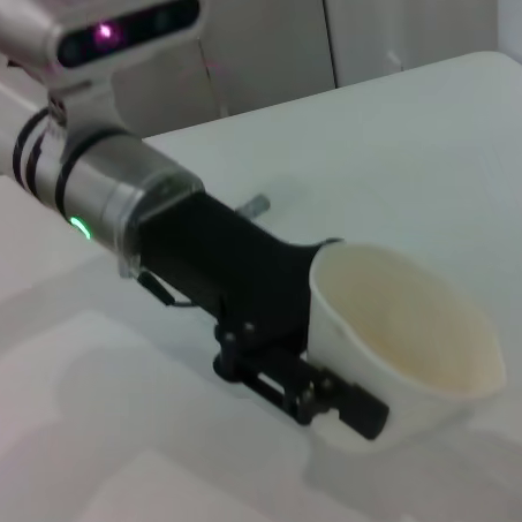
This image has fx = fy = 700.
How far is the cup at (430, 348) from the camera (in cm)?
31.5
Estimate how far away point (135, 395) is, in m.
0.451
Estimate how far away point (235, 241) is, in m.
0.338
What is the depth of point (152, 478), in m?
0.398
